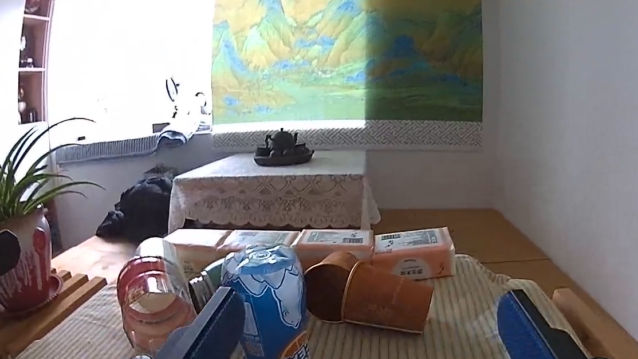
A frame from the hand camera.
[request] Determine if the red-labelled jar sits right or left of the orange paper cup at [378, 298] in the picture.
[reply] left
[request] Is the orange paper cup less wide than 10cm?
[reply] yes
